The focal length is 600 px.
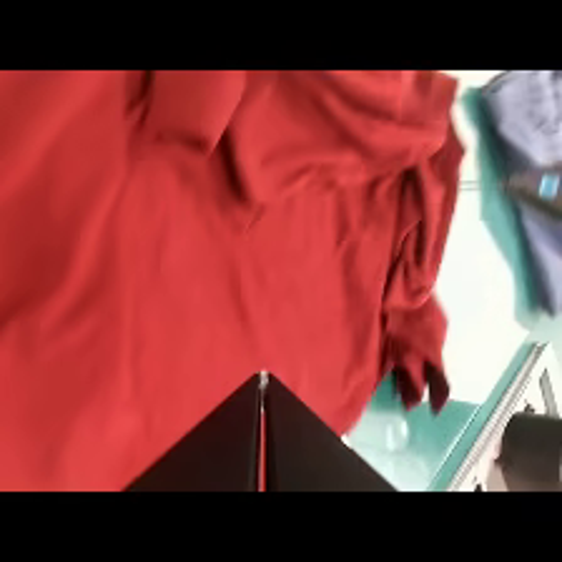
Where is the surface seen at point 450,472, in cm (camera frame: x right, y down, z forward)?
(19.9, 19.3, 63.6)

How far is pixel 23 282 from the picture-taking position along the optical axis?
0.316 meters

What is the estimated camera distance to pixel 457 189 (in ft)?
1.895

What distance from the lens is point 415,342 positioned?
53.5 centimetres

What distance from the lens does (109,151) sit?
34.6 centimetres

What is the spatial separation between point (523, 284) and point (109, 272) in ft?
1.861

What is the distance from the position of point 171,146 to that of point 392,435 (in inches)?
13.53

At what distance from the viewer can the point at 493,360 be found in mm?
695

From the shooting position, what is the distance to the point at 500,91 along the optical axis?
2.179 feet

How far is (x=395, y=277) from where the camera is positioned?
1.753 ft

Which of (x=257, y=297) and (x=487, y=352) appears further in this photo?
(x=487, y=352)

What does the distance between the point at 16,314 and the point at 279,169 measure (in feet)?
0.687

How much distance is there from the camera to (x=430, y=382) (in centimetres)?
54.7

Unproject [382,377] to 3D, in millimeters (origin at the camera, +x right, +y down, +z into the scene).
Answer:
(109, 79, 544)

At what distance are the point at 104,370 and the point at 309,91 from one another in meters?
0.249

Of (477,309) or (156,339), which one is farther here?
(477,309)

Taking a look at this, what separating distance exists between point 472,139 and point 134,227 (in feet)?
1.438

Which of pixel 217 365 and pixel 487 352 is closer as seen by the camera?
pixel 217 365

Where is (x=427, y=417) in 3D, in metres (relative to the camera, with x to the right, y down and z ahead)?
(0.166, 0.128, 0.604)

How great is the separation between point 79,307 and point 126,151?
96 millimetres

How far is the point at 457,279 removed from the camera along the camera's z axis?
0.636 meters
